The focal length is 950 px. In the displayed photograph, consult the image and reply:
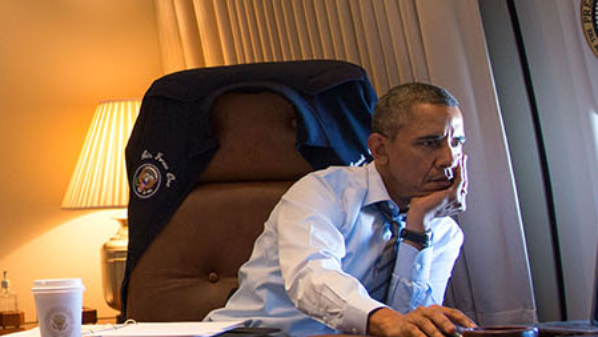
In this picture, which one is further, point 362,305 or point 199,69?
point 199,69

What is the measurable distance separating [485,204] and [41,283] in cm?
169

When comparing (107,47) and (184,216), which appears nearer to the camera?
(184,216)

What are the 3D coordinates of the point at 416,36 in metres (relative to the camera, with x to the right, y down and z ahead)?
(0.35, -0.39, 2.91)

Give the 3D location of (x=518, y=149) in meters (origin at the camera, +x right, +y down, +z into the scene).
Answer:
(0.67, -0.06, 2.97)

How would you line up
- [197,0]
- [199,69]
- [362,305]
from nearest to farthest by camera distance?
[362,305]
[199,69]
[197,0]

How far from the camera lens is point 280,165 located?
2594mm

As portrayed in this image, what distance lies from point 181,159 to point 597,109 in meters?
1.15

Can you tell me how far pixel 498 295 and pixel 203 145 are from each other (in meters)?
0.95

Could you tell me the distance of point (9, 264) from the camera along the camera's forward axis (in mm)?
3563

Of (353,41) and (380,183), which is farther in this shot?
(353,41)

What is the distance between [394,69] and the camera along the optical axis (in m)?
3.02

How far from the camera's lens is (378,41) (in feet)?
9.95

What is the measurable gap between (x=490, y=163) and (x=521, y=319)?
1.49 feet

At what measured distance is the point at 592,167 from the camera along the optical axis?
2.70 m

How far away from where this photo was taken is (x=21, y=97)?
3.61 meters

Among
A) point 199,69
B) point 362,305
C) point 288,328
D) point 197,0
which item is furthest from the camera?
point 197,0

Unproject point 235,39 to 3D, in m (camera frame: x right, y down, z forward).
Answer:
(-0.23, -0.47, 3.49)

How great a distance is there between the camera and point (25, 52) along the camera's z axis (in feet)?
11.9

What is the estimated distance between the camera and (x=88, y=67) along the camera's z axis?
3.69 metres

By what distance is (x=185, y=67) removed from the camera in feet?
11.8

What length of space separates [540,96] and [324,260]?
3.75 feet

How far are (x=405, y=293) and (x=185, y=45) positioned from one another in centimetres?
166
